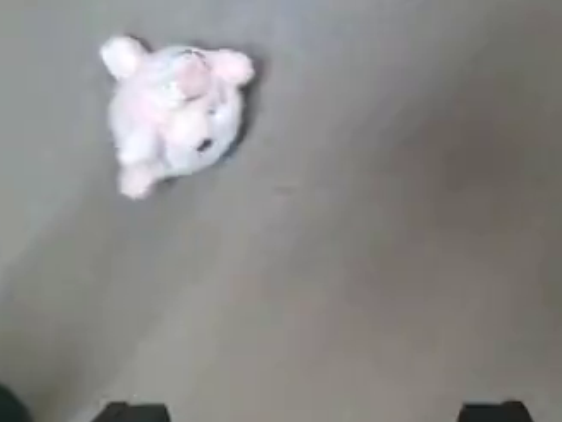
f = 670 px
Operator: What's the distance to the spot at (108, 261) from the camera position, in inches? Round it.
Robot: 19
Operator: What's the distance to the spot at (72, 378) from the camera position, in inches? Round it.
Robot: 20
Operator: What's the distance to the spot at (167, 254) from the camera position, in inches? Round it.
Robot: 19
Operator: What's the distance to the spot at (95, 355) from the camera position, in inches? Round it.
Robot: 20
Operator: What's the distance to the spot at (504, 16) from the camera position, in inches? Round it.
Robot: 17
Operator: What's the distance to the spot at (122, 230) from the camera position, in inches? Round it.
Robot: 19
